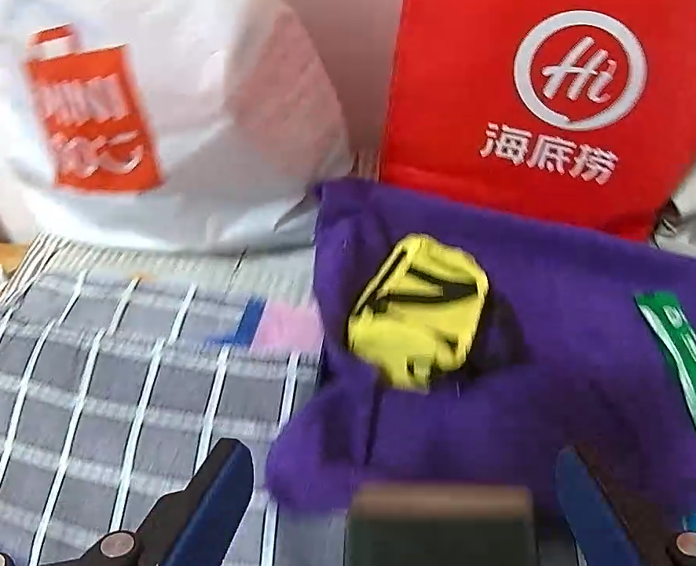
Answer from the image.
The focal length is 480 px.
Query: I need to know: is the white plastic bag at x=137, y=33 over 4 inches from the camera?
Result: Yes
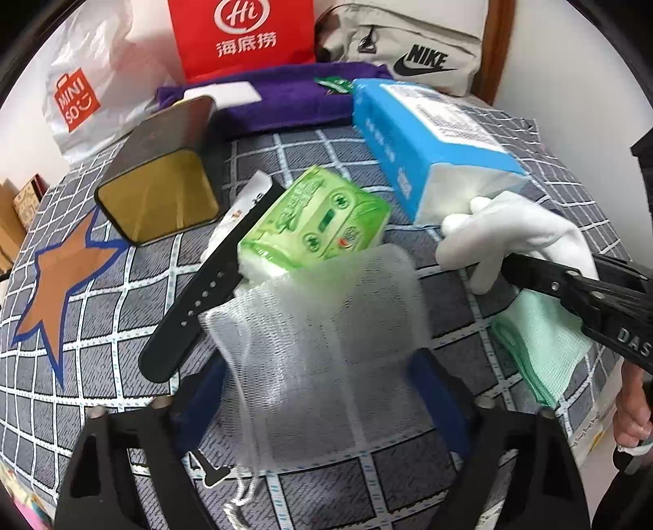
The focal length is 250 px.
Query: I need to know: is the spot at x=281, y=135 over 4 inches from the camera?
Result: Yes
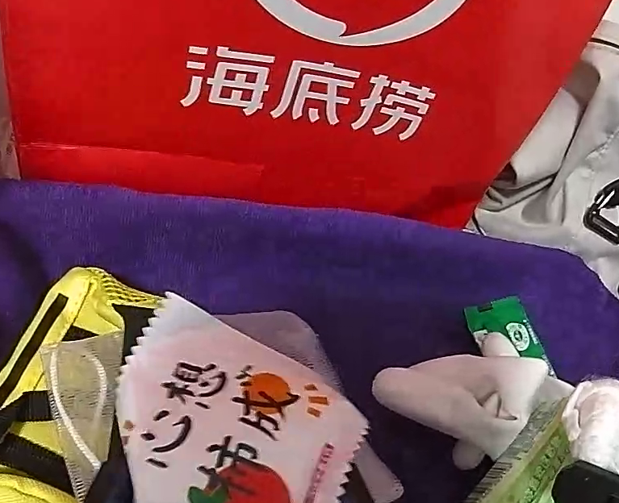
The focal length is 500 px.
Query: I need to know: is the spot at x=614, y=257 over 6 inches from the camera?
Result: Yes
